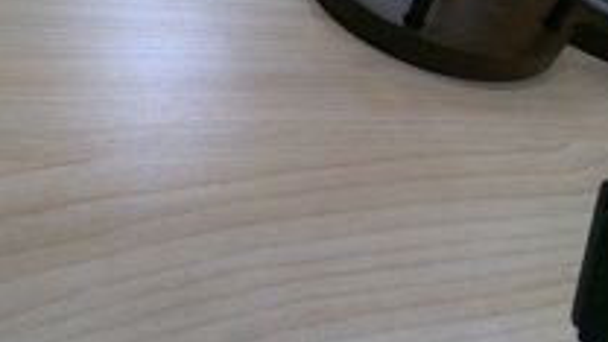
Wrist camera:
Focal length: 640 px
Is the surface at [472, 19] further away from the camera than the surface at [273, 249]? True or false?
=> True.
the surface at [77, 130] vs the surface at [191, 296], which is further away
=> The surface at [77, 130].
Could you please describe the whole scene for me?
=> The photo shows a mostly bare, pale surface with a wood-grain pattern and a soft patch of reflected light towards the upper left. A dark brown object with a rounded base is partly visible at the top right, and part of a black object shows at the right edge.
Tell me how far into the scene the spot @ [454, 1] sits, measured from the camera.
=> 26.1 centimetres.
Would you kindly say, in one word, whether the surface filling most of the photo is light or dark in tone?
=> Light
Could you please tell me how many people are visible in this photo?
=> There are no people visible in the photo.
